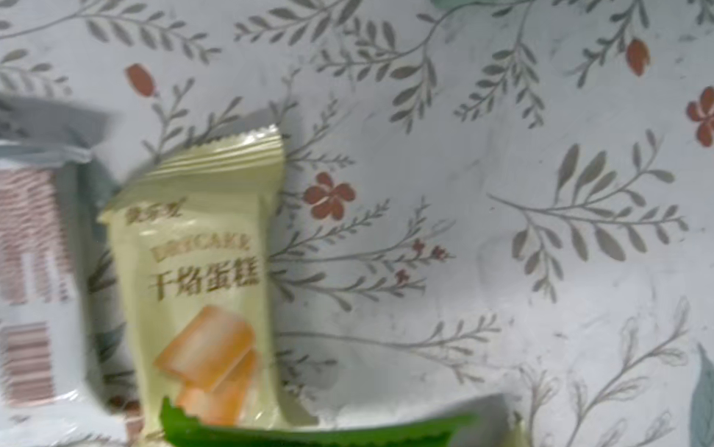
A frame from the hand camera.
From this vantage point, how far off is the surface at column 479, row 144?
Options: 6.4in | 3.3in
6.4in
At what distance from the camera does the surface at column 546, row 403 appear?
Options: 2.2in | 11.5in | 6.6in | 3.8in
6.6in
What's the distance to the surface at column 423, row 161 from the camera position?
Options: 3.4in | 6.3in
6.3in
